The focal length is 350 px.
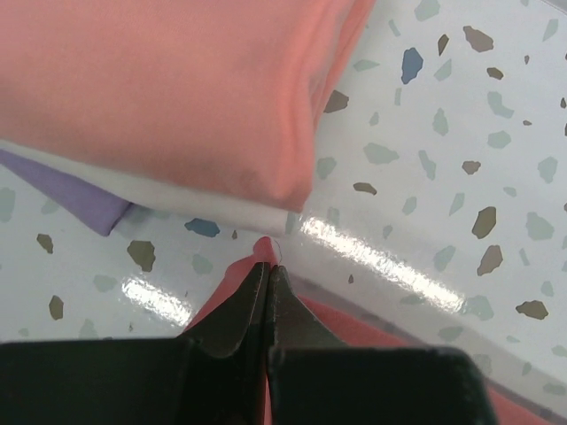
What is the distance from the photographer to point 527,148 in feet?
0.668

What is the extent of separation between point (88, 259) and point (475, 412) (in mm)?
215

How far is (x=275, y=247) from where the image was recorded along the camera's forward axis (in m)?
0.201

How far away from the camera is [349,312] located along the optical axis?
0.202m

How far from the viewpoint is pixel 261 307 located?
0.098 m

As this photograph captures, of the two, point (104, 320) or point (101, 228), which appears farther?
point (104, 320)

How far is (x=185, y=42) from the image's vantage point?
11.7 cm

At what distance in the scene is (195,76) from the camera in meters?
0.119

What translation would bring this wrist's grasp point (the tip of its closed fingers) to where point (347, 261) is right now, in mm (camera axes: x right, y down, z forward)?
(42, 3, 54)

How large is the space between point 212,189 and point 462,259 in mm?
152

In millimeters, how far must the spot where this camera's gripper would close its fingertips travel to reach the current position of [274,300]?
48

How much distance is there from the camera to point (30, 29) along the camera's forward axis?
10.9 centimetres

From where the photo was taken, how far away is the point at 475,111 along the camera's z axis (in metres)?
0.203

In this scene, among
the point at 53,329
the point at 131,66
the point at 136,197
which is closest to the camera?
the point at 131,66

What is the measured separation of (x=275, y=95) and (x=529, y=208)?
172mm

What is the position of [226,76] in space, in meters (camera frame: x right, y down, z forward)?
(-0.022, -0.049, 0.121)

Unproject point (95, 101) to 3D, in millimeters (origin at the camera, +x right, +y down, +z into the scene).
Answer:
(-66, -39, 116)

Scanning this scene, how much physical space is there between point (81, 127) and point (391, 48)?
0.170 meters

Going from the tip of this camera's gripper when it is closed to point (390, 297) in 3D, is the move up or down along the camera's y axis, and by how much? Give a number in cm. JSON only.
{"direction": "down", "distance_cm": 2.4}

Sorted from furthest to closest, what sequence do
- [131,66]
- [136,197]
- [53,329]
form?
[53,329], [136,197], [131,66]

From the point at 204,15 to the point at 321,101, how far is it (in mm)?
62

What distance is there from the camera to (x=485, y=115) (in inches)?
8.00

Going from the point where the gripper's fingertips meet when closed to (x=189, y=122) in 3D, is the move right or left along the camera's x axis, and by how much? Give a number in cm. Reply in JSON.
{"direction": "left", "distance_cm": 2.7}

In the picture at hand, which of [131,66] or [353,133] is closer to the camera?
[131,66]

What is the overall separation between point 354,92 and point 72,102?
145 millimetres

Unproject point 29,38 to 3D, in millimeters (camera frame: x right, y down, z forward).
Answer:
(-83, -56, 109)

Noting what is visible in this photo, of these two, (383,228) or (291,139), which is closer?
(291,139)
